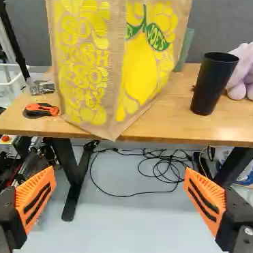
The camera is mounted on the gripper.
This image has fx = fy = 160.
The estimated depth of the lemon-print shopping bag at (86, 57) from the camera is 34.1 cm.
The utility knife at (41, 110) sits 46.5 cm from the camera.
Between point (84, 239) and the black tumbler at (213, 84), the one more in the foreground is the black tumbler at (213, 84).
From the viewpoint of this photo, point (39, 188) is 13.9 cm away.
